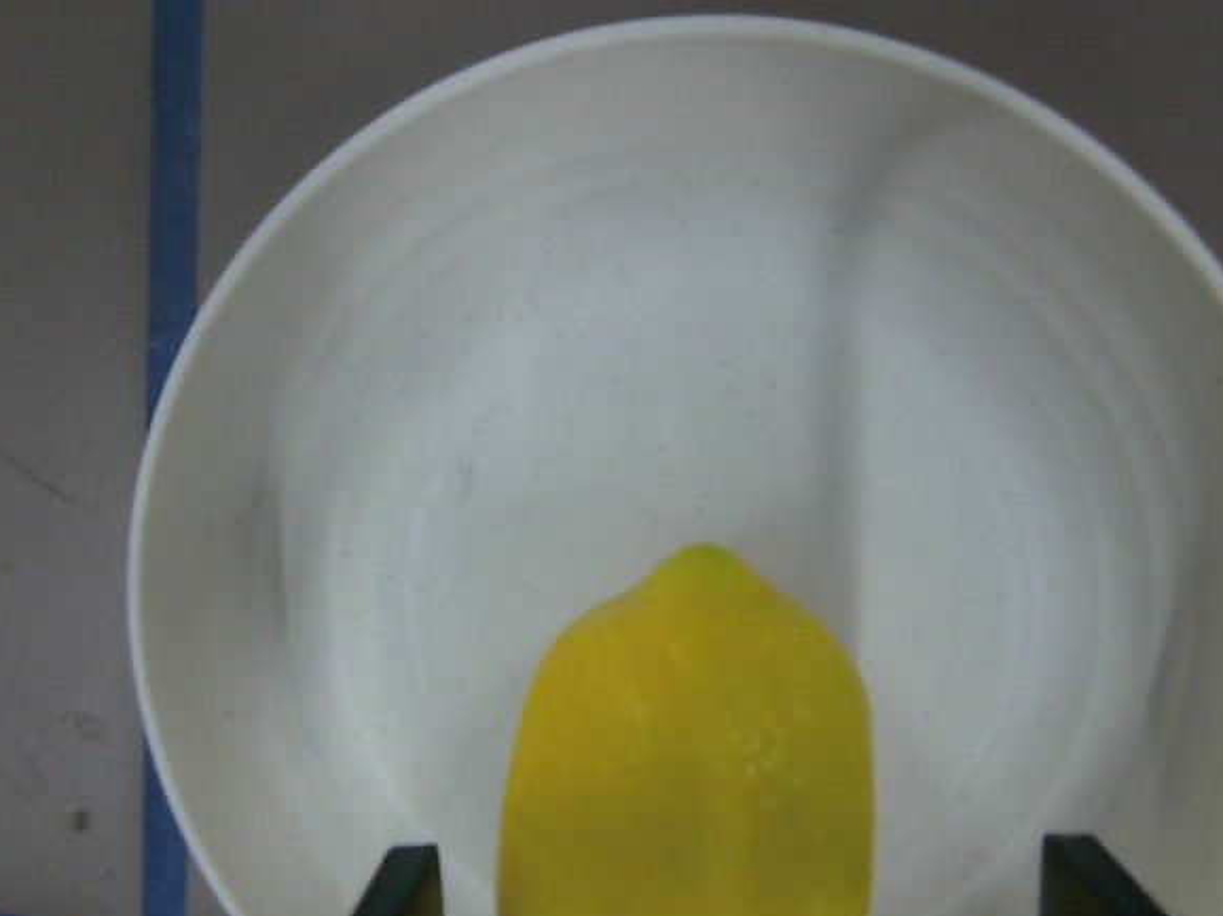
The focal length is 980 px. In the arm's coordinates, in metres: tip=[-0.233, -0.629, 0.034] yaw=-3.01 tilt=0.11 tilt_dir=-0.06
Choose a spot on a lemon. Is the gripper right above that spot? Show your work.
Lemon: at (692, 781)
Going straight down, the gripper lands at: (734, 861)
Offset right in the image: about -0.004 m
Offset up in the image: about 0.023 m
Image right, in the arm's axes = (cos(yaw), sin(yaw)) = (cos(-3.01), sin(-3.01)) = (-0.991, -0.131)
Image up, in the arm's axes = (-sin(yaw), cos(yaw)) = (0.131, -0.991)
Move = offset right * image right + offset up * image up = -0.004 * (-0.991, -0.131) + 0.023 * (0.131, -0.991) = (0.007, -0.022) m
New position = tip + move = (-0.233, -0.629) + (0.007, -0.022) = (-0.226, -0.651) m
Length of the move = sqrt(0.007^2 + (-0.022)^2) = 0.023 m
Lined up (within 0.02 m)? 0.023 >= 0.02, so no
